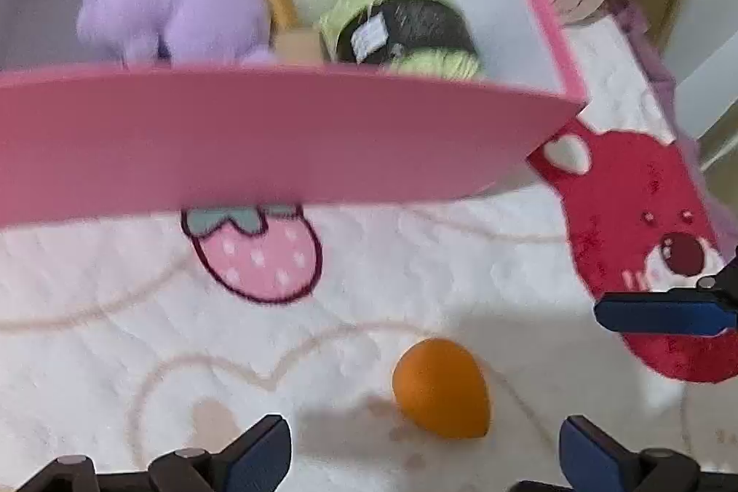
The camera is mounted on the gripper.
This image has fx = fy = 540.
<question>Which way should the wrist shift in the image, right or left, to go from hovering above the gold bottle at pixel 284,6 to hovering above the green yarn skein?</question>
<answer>right</answer>
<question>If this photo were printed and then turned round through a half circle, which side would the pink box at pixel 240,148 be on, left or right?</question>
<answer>right</answer>
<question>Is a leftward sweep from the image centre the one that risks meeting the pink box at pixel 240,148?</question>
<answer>yes</answer>
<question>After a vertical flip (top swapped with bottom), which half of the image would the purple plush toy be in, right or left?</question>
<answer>left</answer>
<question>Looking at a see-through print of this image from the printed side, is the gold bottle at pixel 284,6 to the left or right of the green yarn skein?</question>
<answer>left</answer>
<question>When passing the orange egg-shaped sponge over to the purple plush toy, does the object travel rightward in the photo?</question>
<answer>no</answer>
